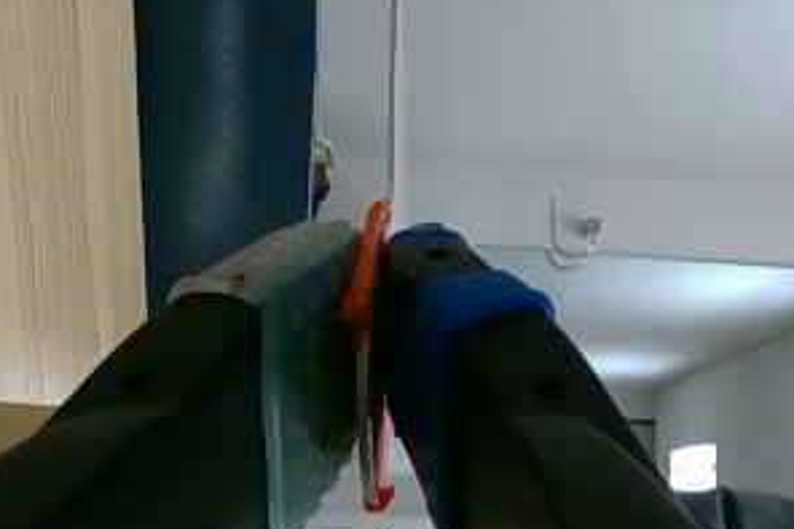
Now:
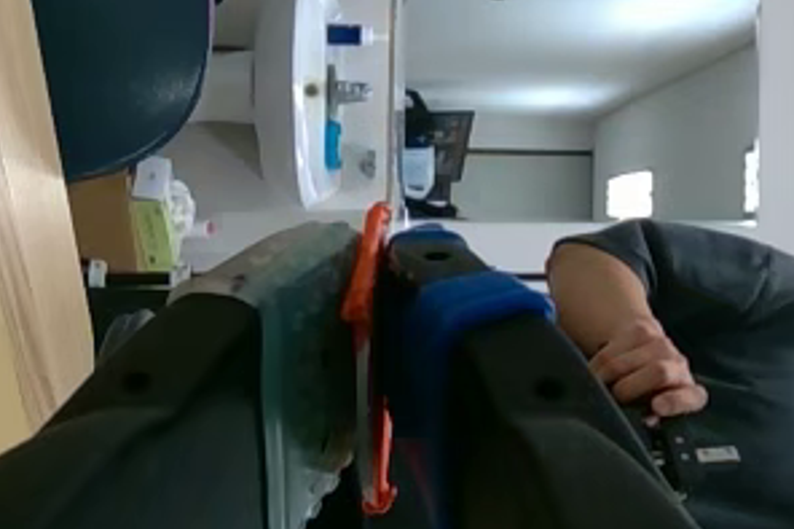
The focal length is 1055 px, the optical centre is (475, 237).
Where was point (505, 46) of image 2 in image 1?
[571, 315]
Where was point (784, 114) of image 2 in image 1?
out of view
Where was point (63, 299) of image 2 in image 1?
out of view
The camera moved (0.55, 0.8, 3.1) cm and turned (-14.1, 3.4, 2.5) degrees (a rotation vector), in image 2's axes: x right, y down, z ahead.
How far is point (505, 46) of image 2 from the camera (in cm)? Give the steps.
Match in image 1: (571, 315)
Lens distortion: small
Without the rotation = (571, 315) rotated by (14.1, -3.4, -2.5) degrees = (506, 51)
Shift in y = 51 - 46 = 5 px, too small to triangulate
Depth ~ 290.4 cm
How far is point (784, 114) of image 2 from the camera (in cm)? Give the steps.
Match in image 1: out of view, so can't triangulate
Depth ~ 264.3 cm
